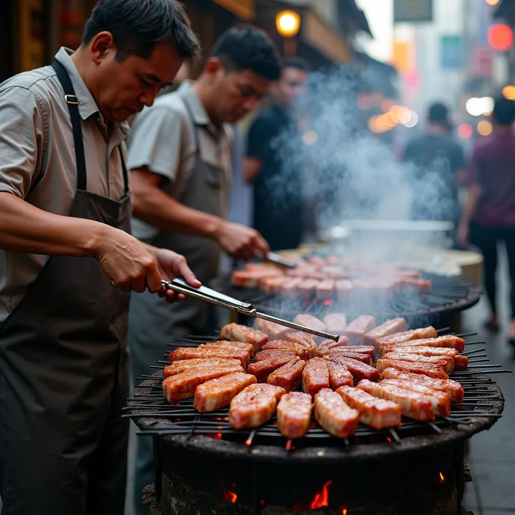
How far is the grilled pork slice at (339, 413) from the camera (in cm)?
217.0
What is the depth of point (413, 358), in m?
2.89
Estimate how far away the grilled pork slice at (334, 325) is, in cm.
359.2
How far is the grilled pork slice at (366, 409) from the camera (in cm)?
219.9
